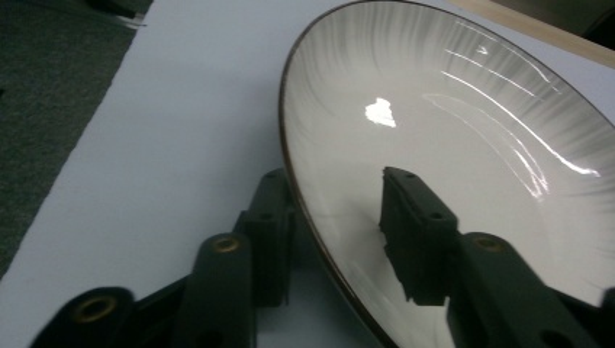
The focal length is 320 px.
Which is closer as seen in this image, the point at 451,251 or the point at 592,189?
the point at 451,251

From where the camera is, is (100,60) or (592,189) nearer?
(592,189)

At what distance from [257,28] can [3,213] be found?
808mm

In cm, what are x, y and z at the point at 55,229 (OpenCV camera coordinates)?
(-7.6, 1.7, 9.5)

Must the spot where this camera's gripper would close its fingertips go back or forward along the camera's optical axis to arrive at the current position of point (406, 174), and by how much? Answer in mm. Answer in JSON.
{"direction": "back", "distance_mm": 22}

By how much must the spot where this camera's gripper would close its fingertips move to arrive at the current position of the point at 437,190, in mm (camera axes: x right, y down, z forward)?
(45, 0, 20)

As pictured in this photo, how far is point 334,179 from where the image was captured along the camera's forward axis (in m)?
0.115

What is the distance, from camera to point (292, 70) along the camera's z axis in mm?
110

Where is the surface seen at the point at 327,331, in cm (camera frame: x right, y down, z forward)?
(0.6, 5.2, 10.3)

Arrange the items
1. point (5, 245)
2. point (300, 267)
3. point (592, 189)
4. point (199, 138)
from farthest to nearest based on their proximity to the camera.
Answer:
point (5, 245), point (592, 189), point (199, 138), point (300, 267)

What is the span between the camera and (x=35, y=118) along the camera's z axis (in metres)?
0.777

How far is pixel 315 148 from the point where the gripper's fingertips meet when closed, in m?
0.020

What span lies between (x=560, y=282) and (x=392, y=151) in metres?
0.078

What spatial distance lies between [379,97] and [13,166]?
2.936 ft

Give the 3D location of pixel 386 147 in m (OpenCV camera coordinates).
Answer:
(0.036, -0.012, 0.143)

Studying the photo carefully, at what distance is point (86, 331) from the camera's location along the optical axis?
5.0 centimetres

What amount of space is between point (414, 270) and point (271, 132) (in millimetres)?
79

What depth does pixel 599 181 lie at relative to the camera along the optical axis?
0.148 m

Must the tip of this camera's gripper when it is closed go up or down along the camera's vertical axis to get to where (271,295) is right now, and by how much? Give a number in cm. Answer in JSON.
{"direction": "down", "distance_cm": 2.0}

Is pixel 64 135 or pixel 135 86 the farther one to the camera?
pixel 64 135

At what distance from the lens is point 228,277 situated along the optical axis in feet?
0.197

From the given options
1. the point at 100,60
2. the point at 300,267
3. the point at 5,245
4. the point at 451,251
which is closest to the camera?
the point at 451,251

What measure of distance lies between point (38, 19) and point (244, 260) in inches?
49.00

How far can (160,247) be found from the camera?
99 mm

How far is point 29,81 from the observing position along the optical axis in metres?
0.818

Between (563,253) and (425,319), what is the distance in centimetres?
7.8

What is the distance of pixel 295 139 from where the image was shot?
0.112 meters
